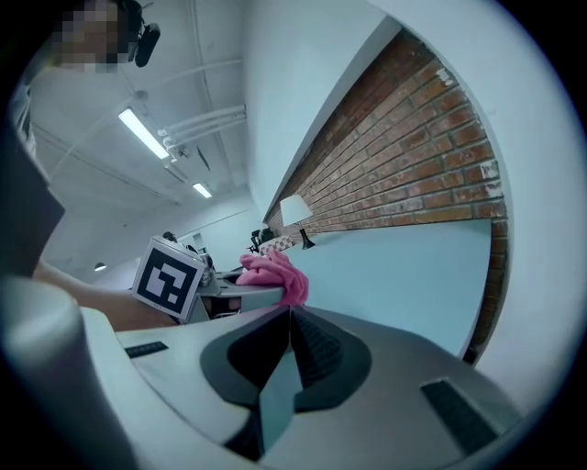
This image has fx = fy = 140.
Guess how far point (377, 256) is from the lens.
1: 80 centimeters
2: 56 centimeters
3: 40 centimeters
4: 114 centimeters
3
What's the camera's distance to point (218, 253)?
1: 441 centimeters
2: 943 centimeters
1
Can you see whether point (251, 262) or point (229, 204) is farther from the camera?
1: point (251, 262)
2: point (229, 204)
2
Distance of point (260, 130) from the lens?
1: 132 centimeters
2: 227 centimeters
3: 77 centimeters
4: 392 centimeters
1
